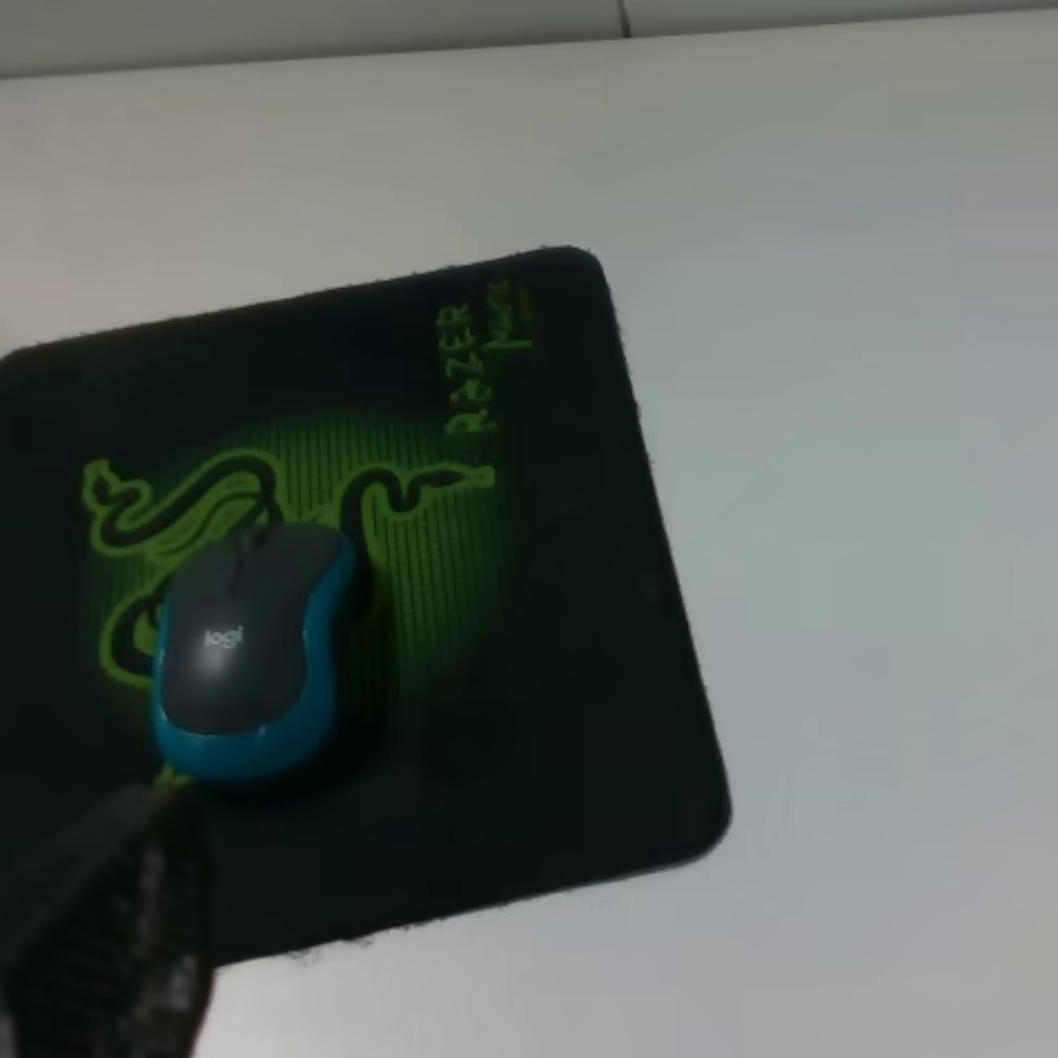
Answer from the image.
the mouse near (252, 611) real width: 0.05 meters
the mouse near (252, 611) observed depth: 0.40 meters
